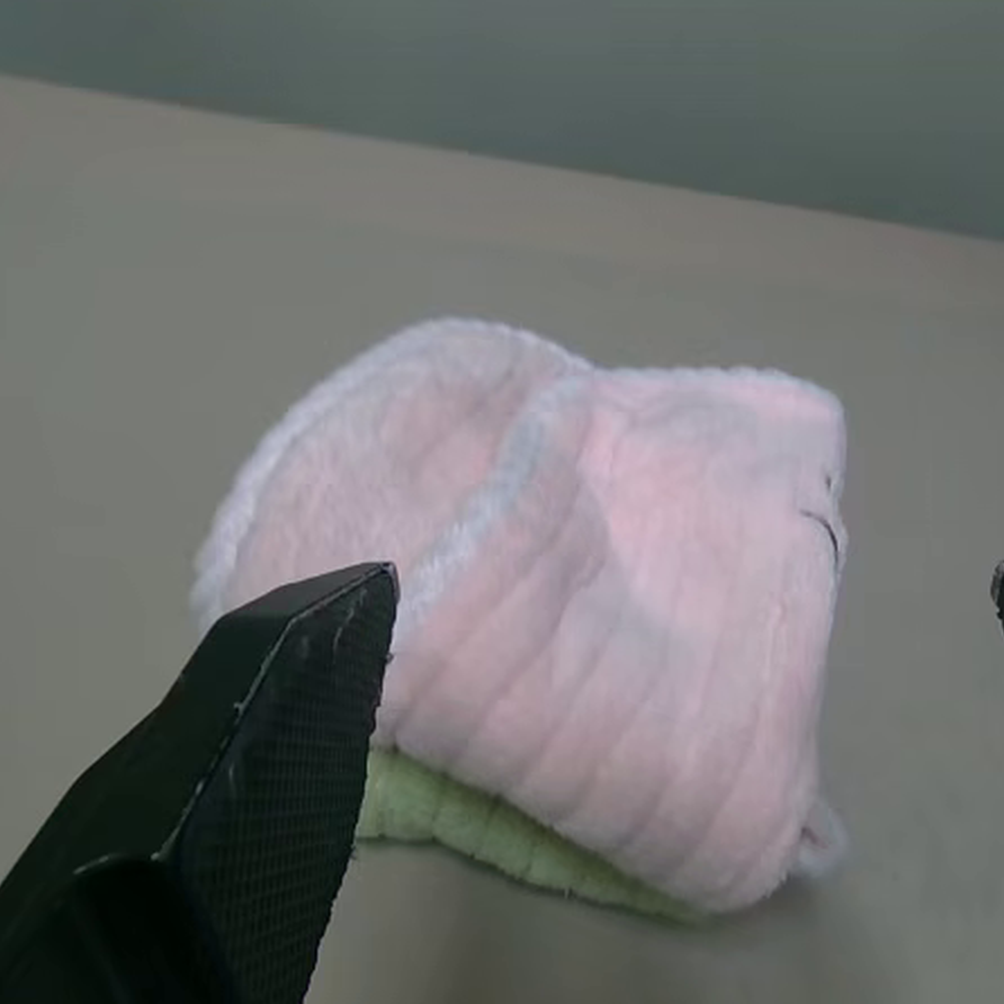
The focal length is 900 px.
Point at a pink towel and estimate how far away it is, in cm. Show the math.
Location: (615, 543)
Edge pixels: (294, 410), (821, 680)
Span in the image = sqrt((821 - 294)^2 + (680 - 410)^2) = 592 px
Physical span ≈ 12.5 cm
Depth = focal length * physical span / span in the image = 900 * 12.5 / 592 = 19.0 cm
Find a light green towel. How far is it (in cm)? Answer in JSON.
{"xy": [415, 802], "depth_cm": 20.5}
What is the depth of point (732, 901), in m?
0.19
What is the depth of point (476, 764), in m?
0.18
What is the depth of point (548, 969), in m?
0.19
